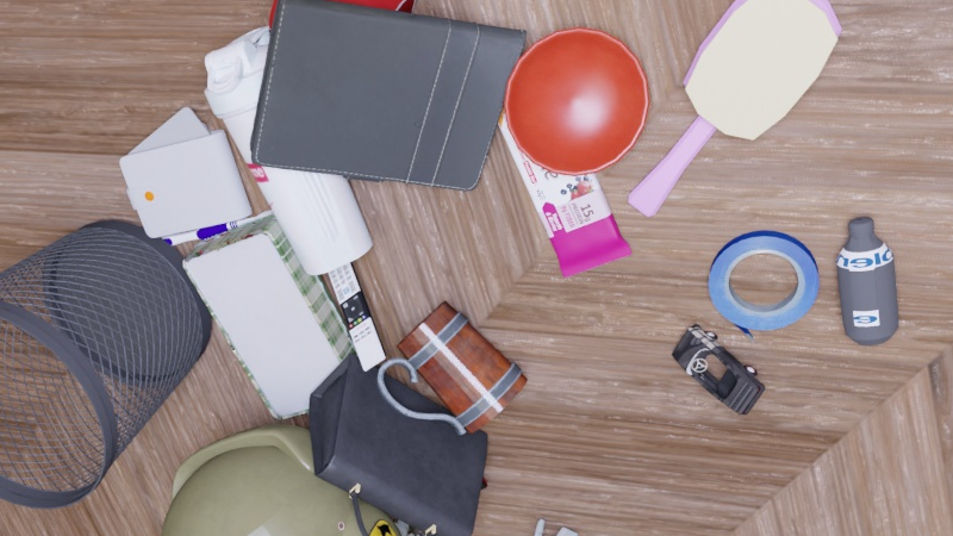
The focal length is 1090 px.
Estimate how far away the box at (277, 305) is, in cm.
111.1
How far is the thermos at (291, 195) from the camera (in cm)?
100.9
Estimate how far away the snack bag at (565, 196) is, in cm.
98.7
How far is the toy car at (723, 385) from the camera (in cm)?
100.5
